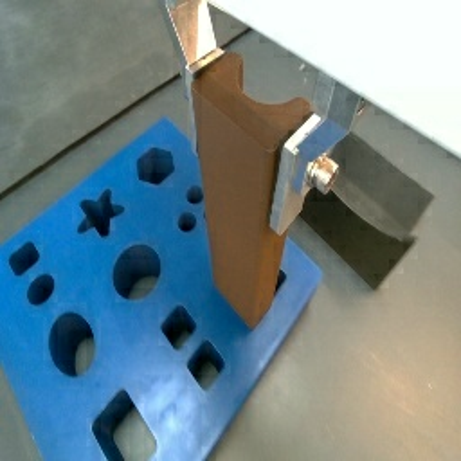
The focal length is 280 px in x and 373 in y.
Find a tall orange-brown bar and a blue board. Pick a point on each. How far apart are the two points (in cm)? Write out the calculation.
Tall orange-brown bar: pixel (240, 139), depth: about 12.2 cm
Blue board: pixel (179, 353), depth: about 22.6 cm
Gap across the image: about 11.2 cm
Depth gap = 22.6 - 12.2 = 10.4 cm
Distance = sqrt(gap across the image^2 + depth gap^2) = sqrt(11.2^2 + 10.4^2) = 15.3 cm
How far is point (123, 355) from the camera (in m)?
0.224
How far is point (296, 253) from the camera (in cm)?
26.7
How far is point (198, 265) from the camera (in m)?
0.259
